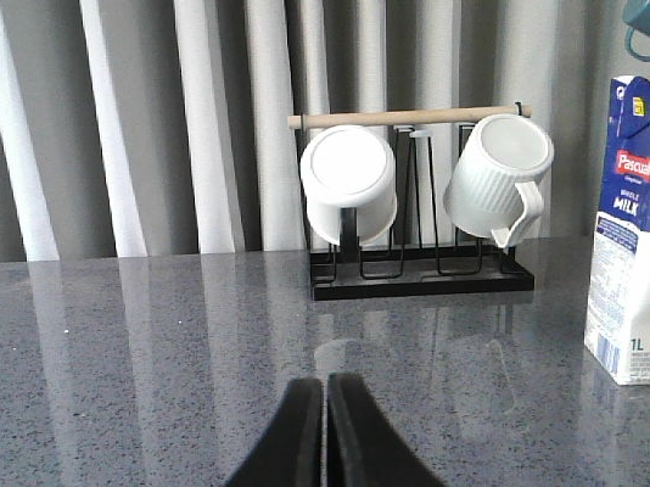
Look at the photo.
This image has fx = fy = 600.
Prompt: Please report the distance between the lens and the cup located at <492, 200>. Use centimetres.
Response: Estimated at 55.1 cm.

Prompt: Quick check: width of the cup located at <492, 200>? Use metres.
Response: I'd put it at 0.085 m.

